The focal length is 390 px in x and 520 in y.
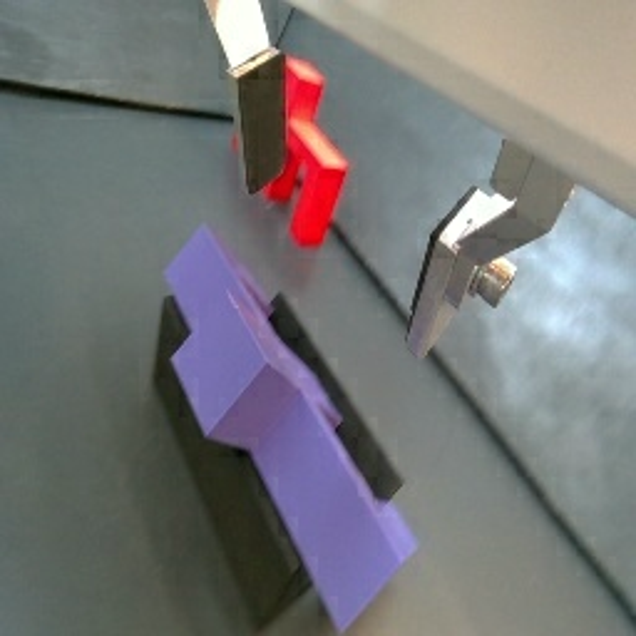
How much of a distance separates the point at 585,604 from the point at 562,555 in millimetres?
24

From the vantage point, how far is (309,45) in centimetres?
51.7

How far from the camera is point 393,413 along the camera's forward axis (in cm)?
29.4

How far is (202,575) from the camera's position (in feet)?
0.588

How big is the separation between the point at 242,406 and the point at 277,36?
1.660 ft

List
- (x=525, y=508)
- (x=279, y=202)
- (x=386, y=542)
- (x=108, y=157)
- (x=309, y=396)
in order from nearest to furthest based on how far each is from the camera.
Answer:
(x=386, y=542)
(x=309, y=396)
(x=525, y=508)
(x=108, y=157)
(x=279, y=202)

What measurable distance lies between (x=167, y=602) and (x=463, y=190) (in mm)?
362

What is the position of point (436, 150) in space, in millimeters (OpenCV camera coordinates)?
(133, -136, 411)

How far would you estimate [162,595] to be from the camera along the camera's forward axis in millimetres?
168

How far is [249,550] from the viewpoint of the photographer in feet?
0.552

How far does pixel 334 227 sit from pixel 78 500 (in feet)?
1.025

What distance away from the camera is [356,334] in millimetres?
334

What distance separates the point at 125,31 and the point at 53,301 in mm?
275

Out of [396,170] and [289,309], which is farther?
[396,170]

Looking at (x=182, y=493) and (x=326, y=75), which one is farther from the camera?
(x=326, y=75)

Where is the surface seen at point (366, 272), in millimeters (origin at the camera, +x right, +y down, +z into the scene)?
(58, -38, 401)

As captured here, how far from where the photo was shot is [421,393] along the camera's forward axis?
1.051 ft

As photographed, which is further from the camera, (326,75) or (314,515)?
(326,75)

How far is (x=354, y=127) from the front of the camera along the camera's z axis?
454 millimetres

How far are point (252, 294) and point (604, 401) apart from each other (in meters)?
0.280

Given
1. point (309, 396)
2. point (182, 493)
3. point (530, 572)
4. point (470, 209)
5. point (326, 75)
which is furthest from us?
point (326, 75)

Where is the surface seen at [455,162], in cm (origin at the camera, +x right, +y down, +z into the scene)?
(15.0, -12.2, 40.0)

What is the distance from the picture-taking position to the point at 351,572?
0.141m
